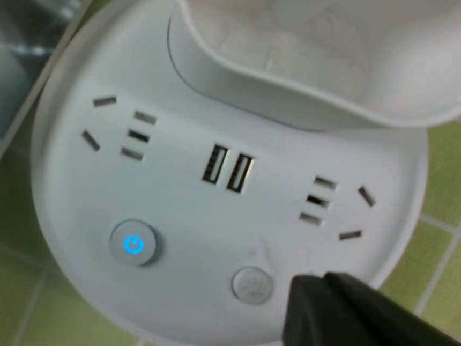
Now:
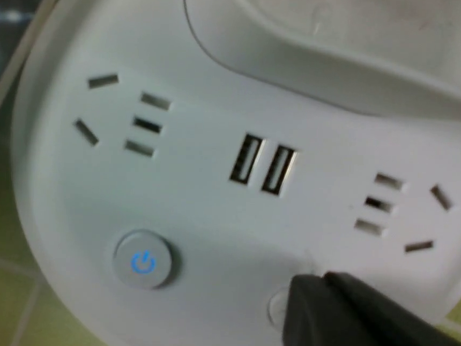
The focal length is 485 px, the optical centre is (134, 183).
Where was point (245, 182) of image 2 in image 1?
[214, 182]
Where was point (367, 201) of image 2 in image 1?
[308, 198]
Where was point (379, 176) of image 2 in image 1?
[317, 179]
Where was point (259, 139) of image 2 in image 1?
[225, 148]
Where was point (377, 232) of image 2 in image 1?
[317, 223]
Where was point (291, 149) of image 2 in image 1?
[249, 157]
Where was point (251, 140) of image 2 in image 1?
[219, 150]
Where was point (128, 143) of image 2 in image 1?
[123, 150]
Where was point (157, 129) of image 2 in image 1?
[146, 139]
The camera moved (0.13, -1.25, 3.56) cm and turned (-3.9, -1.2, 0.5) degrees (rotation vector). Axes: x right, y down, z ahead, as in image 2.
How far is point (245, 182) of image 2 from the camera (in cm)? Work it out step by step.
In image 1: (214, 182)
Lens distortion: small
Corrected for the turn = (214, 182) rotated by (3.9, 1.2, -0.5) degrees = (225, 148)
Shift in y = 148 - 182 = -34 px
Pixels from centre = 148 - 183 = -35 px
Depth = (focal length * move down - pixels from centre * move ahead) / shift = (485 * (-1.25) - (-35) * 3.56) / (-34) = (-606.25 - (-124.6)) / (-34) = -481.65 / (-34) = 14.2 cm
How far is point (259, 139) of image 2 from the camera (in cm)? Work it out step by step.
In image 1: (225, 148)
Lens distortion: small
Corrected for the turn = (225, 148) rotated by (3.9, 1.2, -0.5) degrees = (236, 114)
Shift in y = 114 - 139 = -25 px
Pixels from centre = 114 - 183 = -69 px
Depth = (focal length * move down - pixels from centre * move ahead) / shift = (485 * (-1.25) - (-69) * 3.56) / (-25) = (-606.25 - (-245.64)) / (-25) = -360.61 / (-25) = 14.4 cm
